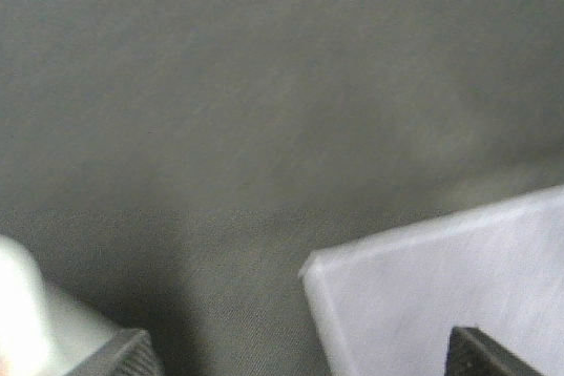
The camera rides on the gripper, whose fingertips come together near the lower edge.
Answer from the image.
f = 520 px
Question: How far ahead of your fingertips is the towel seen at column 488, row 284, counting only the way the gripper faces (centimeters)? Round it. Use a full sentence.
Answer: The fingertips would draw level with the towel seen at column 488, row 284 after a forward move of 27 centimeters.

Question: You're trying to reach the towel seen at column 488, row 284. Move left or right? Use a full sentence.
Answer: In this image, the towel seen at column 488, row 284 sits on the gripper's right.

